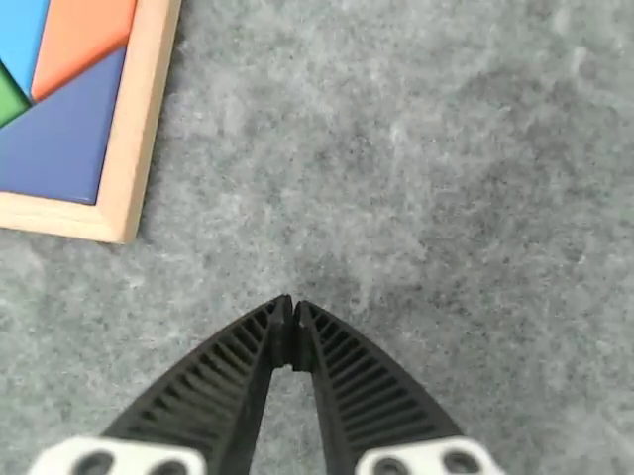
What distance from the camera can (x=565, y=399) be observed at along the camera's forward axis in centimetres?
13.5

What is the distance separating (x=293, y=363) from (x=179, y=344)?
0.125 ft

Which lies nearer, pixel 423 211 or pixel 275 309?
pixel 275 309

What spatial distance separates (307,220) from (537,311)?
7.5 centimetres

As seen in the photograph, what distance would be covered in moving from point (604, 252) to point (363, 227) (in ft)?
0.243

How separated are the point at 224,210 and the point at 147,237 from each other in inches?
0.99

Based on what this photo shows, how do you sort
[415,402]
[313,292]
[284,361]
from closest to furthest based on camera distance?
[415,402]
[284,361]
[313,292]

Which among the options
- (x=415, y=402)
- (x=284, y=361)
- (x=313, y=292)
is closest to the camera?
(x=415, y=402)

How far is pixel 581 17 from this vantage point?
0.144 meters

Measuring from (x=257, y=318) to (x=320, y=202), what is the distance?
43 millimetres

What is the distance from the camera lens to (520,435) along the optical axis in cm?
13.4

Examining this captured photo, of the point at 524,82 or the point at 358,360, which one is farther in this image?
the point at 524,82

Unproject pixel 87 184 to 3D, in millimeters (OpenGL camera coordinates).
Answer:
(-65, 14, -130)

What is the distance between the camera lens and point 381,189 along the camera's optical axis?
14.0 cm

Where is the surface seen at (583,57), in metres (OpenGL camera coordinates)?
(0.086, 0.055, -0.143)

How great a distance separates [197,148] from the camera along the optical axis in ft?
0.467

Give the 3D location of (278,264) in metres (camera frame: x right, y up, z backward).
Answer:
(-0.010, -0.010, -0.139)

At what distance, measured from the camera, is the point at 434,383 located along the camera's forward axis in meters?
0.136

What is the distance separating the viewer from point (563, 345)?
136 millimetres

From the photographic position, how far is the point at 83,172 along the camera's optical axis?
0.429 feet

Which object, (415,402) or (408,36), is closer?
(415,402)

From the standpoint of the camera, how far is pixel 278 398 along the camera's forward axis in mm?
136

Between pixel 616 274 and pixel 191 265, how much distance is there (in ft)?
0.427
